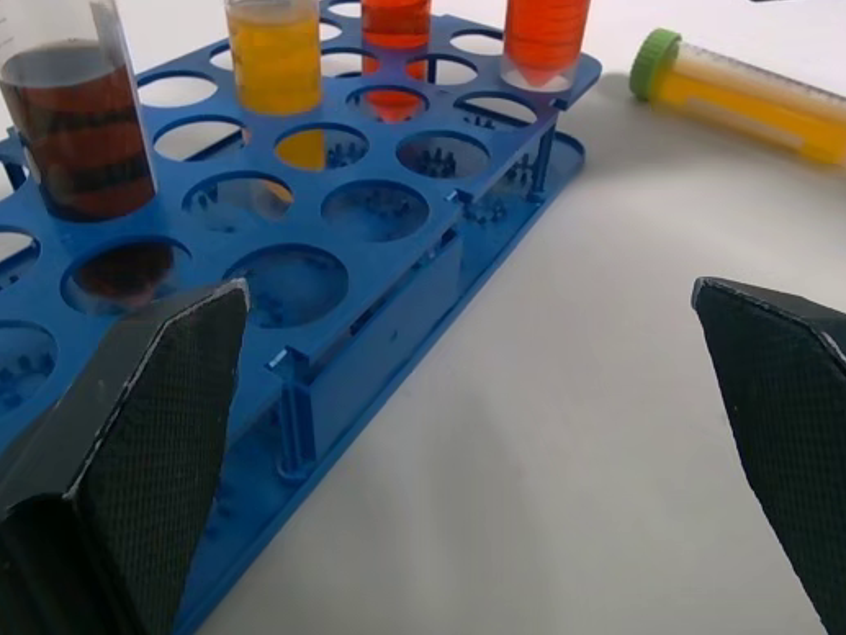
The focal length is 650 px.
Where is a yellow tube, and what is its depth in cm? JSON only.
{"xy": [766, 102], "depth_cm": 29.3}
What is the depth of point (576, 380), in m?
0.18
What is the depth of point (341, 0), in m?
0.31
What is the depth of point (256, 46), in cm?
19.7
